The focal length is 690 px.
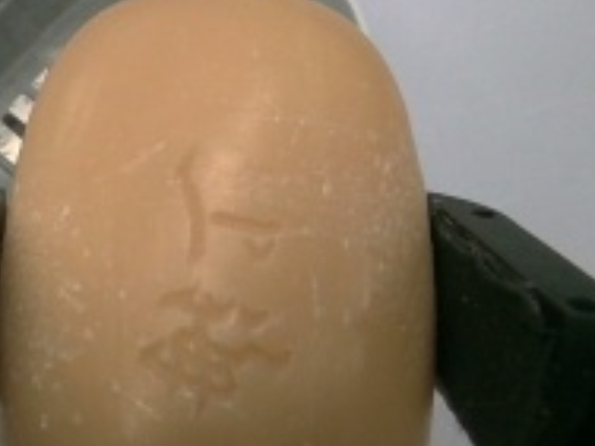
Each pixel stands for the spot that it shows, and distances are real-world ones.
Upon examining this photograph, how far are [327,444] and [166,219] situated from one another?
0.030 m

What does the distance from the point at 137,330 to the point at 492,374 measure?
0.042 metres

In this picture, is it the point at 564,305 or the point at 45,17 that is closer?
the point at 564,305

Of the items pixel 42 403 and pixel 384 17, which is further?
pixel 384 17

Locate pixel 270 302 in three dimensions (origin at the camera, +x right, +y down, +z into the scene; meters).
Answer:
(-0.003, 0.009, 0.076)

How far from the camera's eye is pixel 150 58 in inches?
3.39

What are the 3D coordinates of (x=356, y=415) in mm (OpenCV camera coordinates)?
(6, 22, 79)

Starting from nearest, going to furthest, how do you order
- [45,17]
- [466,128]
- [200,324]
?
1. [200,324]
2. [45,17]
3. [466,128]

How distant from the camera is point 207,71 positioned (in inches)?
3.34

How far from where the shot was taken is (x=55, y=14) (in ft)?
0.501

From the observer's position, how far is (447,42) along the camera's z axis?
19.6 cm

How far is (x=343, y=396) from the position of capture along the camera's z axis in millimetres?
78

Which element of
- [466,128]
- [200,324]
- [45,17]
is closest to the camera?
[200,324]

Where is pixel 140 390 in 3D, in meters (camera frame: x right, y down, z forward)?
(-0.017, 0.018, 0.071)

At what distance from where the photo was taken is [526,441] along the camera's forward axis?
0.079m

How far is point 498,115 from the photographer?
19.3cm

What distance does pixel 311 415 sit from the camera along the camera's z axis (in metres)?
0.075

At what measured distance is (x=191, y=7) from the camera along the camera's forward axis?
0.091 meters

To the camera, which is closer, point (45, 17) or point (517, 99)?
point (45, 17)

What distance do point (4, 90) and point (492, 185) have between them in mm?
124

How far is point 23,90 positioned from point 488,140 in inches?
4.66
